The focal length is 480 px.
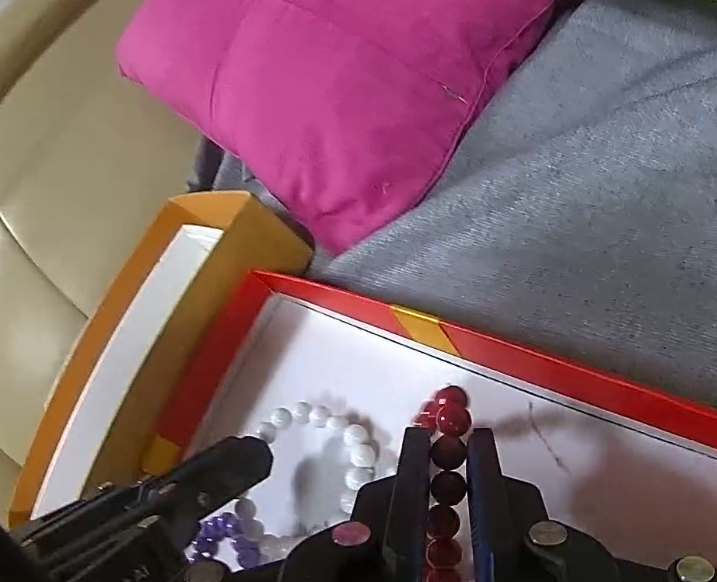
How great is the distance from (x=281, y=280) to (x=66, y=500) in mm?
302

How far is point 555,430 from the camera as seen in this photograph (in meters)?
0.138

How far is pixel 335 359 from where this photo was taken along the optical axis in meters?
0.227

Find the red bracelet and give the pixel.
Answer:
[446, 500]

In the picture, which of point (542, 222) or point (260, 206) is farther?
point (260, 206)

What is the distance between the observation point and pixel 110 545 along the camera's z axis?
11.3 cm

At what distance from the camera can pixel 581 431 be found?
0.133 metres

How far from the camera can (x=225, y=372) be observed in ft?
0.904

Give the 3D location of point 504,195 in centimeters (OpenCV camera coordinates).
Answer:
(6.7, -4.6, 21.4)

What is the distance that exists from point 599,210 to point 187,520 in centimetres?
20.0

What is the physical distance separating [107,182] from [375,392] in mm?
406

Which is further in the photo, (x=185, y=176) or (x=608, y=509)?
(x=185, y=176)

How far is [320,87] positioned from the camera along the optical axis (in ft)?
0.894

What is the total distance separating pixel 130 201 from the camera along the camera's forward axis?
0.451 m

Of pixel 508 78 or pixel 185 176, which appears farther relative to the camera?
pixel 185 176

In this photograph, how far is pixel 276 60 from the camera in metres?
0.284

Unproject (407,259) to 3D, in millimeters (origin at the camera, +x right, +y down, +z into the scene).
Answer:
(24, -15, 236)

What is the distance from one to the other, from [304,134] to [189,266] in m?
0.177
